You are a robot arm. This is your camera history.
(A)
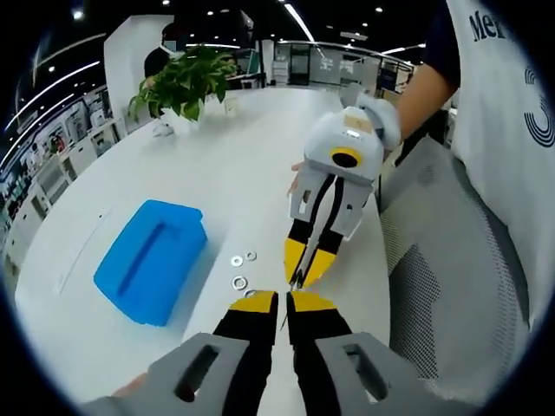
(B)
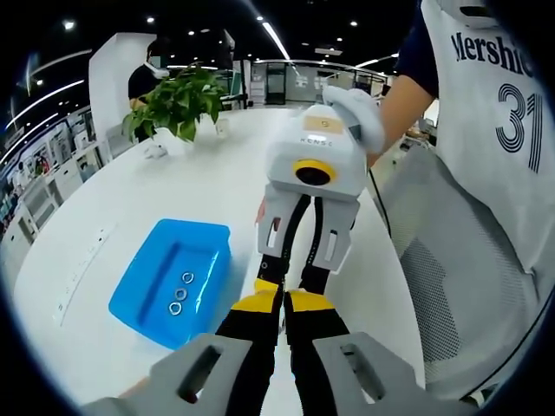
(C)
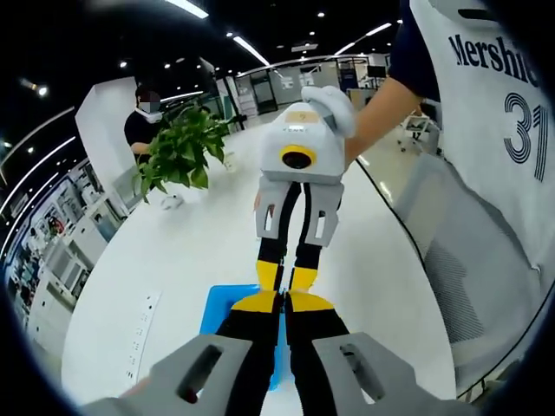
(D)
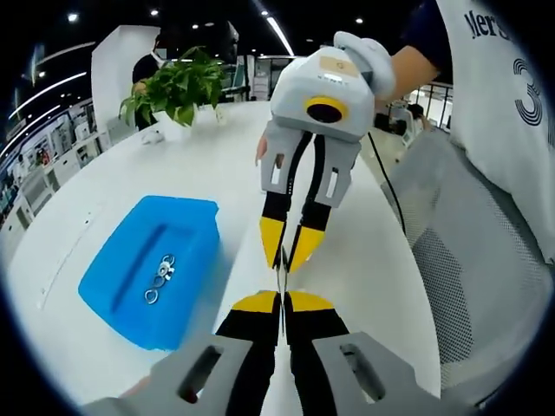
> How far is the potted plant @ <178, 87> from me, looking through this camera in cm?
39.1 cm
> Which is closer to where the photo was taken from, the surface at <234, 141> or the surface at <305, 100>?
The surface at <305, 100>
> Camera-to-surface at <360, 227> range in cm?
24.7 cm
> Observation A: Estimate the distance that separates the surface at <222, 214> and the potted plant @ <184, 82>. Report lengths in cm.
42.9 cm
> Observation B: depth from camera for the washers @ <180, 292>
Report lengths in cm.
20.0 cm
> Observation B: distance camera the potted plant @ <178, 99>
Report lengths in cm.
41.2 cm
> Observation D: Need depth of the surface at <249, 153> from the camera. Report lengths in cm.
43.9 cm
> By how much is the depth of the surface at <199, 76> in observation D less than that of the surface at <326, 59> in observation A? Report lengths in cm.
395.2 cm
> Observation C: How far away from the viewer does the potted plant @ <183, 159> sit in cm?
51.2 cm
